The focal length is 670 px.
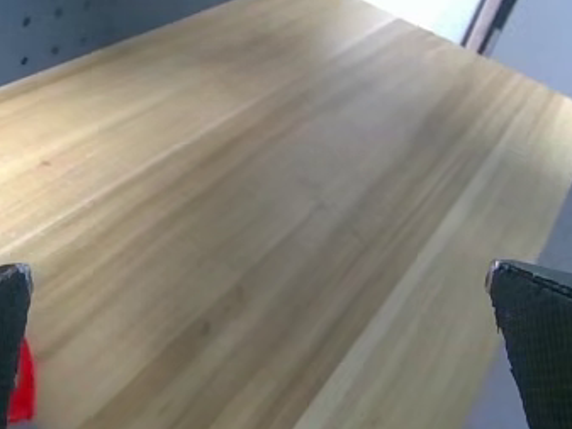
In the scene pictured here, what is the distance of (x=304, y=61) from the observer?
1.655 feet

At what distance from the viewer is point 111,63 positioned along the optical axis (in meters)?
0.420

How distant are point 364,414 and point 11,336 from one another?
204 mm

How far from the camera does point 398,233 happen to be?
0.372 metres

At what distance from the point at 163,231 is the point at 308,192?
95 mm

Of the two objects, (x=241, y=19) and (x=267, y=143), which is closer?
(x=267, y=143)

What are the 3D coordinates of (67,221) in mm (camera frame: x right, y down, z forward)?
(-102, 3, 302)

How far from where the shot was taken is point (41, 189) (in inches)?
12.34

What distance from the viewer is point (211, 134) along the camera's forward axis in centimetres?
39.2

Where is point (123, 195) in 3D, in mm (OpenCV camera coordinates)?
(-82, -9, 328)

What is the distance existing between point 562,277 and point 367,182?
12.21 inches

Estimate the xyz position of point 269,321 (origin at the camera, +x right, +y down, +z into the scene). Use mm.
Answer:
(-8, 47, 294)

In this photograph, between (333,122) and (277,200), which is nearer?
(277,200)

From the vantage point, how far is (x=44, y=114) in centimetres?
36.0

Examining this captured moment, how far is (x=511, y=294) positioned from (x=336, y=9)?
1.758ft

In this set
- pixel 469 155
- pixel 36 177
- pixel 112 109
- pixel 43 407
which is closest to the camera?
pixel 43 407

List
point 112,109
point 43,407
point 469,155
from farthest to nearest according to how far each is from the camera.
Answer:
1. point 469,155
2. point 112,109
3. point 43,407

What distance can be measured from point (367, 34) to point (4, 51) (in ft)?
1.056

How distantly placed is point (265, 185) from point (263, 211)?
0.074 feet

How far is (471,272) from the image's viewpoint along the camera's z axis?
364mm

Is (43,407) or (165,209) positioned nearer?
(43,407)

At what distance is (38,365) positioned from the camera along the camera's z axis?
0.241m

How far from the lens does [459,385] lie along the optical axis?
300mm
